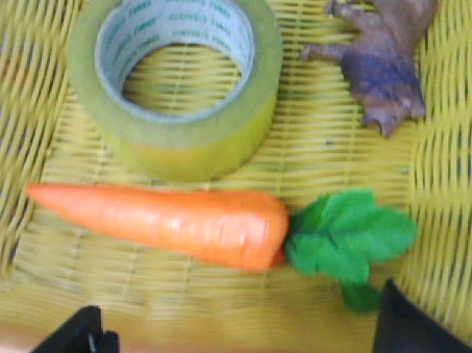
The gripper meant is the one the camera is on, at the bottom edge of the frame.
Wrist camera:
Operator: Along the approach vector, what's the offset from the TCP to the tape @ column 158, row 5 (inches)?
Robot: 8.2 inches along the approach axis.
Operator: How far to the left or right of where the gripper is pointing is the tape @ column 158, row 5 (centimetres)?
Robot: That's 4.6 centimetres left.
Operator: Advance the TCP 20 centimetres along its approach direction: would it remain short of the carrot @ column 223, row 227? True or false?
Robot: False
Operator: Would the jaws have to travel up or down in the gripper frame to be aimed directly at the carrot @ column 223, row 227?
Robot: It's down.
